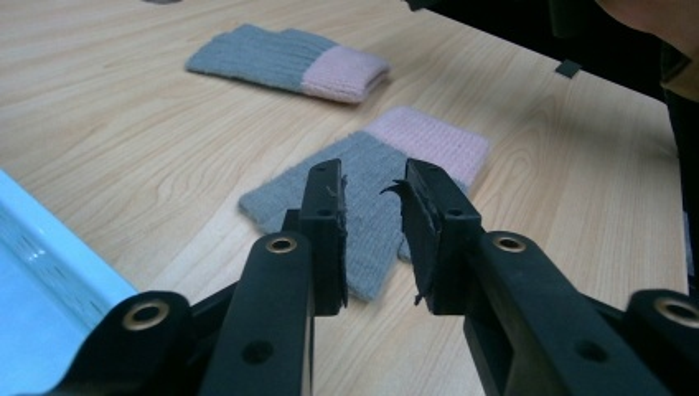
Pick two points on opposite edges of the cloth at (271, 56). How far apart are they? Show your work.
Actual size ~ 15.2 cm
Edges: (208, 43), (383, 79)
Apparent size = sqrt((383 - 208)**2 + (79 - 43)**2) = 179 px
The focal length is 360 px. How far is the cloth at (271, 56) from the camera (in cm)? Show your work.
Distance = focal length * actual size / apparent size = 360 * 15.2 / 179 = 30.6 cm
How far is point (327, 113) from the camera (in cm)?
27.7
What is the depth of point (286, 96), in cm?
28.4
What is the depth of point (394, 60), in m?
0.363
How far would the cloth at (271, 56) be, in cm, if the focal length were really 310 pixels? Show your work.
Distance = focal length * actual size / apparent size = 310 * 15.2 / 179 = 26.3 cm
